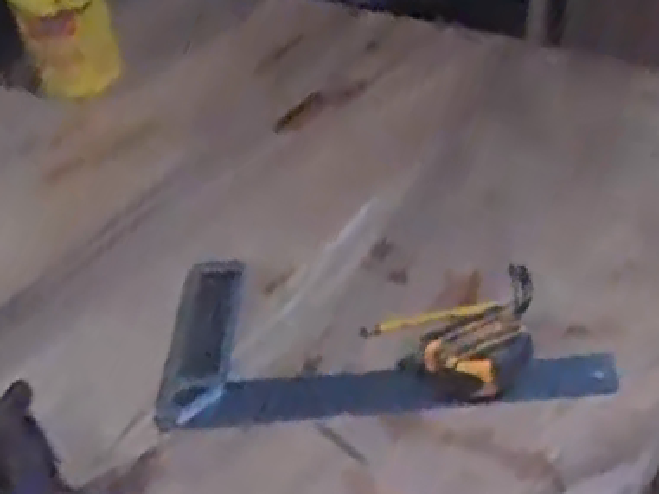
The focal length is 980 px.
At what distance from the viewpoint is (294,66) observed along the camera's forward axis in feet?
4.421

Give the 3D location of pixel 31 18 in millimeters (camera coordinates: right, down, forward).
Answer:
(-327, -253, 1149)

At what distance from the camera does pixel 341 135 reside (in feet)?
4.233

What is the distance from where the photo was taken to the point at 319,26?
1.285 metres

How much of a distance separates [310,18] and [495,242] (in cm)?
37.2

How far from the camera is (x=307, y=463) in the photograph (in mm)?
716

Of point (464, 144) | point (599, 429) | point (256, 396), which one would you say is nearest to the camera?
point (599, 429)

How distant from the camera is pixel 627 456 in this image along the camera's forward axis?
669 mm

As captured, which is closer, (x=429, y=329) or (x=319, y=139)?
(x=429, y=329)

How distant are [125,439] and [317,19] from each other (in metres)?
0.654

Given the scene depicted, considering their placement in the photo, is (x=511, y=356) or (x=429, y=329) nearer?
(x=511, y=356)

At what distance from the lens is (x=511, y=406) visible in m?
0.703

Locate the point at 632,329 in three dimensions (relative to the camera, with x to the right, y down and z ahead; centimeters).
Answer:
(24.8, 6.7, 77.8)

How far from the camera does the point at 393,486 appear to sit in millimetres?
685

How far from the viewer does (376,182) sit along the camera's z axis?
1.310 meters

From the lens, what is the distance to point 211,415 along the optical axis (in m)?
0.769

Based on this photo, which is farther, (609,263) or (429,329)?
(609,263)

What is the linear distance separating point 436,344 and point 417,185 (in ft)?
1.936

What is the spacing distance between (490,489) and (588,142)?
0.574 metres

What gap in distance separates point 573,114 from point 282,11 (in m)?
0.419

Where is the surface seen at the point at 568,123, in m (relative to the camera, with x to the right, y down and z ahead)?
(0.275, -0.143, 1.114)

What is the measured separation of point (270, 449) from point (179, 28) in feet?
2.409

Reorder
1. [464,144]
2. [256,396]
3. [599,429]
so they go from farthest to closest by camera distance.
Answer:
1. [464,144]
2. [256,396]
3. [599,429]
